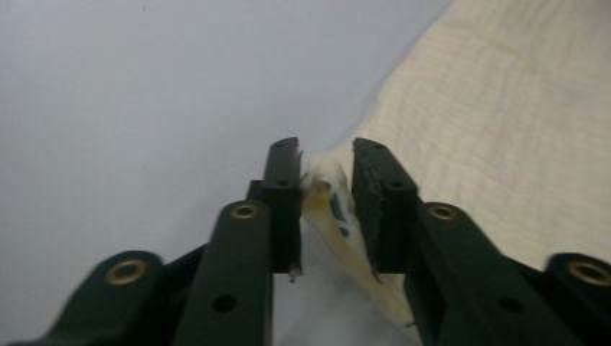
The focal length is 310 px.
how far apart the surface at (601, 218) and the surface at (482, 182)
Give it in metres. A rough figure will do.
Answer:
approx 0.05 m
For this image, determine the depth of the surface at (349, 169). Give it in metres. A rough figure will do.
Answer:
0.14 m.
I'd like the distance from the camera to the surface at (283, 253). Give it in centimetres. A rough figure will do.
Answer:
About 8 cm.
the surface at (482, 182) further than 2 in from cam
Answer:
yes
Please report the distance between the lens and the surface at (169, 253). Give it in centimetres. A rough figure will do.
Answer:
Estimated at 13 cm.
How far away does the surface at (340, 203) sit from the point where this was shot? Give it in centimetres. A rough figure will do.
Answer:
It's roughly 11 cm from the lens.
